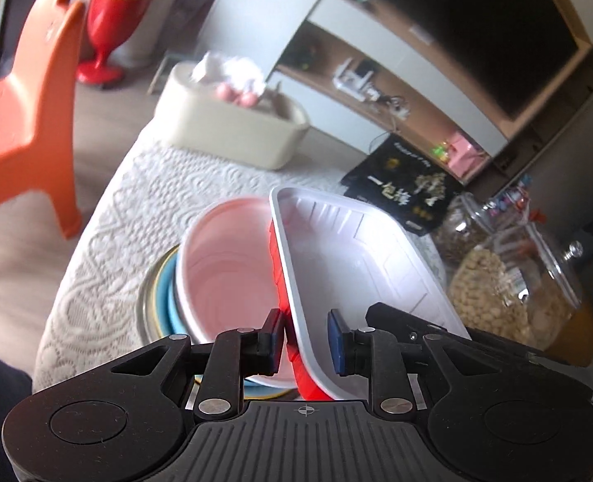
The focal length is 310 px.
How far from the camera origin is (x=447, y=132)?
208.6 cm

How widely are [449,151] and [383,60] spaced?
3.192 ft

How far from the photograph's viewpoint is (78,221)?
25.64 inches

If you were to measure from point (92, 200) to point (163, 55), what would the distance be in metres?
1.069

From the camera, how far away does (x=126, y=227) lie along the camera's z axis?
315 millimetres

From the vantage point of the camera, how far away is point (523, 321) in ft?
1.431

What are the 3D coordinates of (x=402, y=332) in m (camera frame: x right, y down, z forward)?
(0.062, 0.054, 0.168)

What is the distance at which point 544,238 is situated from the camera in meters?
0.429

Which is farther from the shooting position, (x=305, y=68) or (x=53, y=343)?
(x=305, y=68)

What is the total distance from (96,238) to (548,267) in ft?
2.218

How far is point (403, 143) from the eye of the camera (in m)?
0.531

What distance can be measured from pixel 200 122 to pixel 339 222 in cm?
28.9

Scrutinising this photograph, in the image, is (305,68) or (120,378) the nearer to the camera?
(120,378)

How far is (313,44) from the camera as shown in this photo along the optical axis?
59.66 inches

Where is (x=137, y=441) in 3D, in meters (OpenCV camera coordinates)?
(-0.031, 0.039, 0.045)

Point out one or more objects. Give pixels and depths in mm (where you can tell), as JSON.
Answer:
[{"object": "beige tub", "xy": [230, 122], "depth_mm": 419}, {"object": "white-pink bowl", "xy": [226, 275]}, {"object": "orange chair", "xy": [19, 118]}, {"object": "metal dish", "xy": [149, 300]}]

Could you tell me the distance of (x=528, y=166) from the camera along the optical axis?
210.6 centimetres
